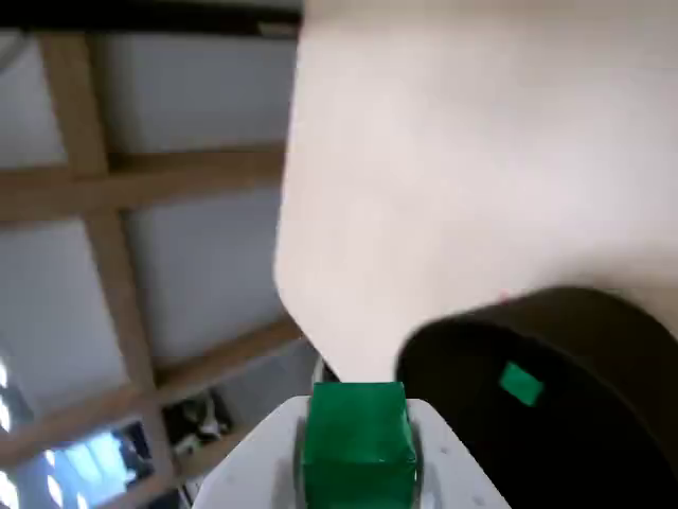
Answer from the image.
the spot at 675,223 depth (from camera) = 16.0cm
